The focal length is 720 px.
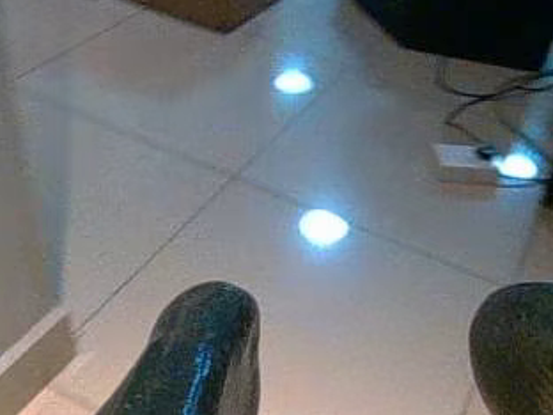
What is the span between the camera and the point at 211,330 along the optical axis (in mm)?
84

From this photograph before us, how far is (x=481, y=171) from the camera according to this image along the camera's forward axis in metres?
1.28

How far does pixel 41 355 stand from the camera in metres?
0.91

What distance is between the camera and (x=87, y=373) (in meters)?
0.92

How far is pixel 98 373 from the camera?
92.3 cm

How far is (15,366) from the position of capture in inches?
34.56

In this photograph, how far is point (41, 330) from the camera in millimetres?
909

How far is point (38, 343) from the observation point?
0.90 metres

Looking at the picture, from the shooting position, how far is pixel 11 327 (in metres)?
0.88
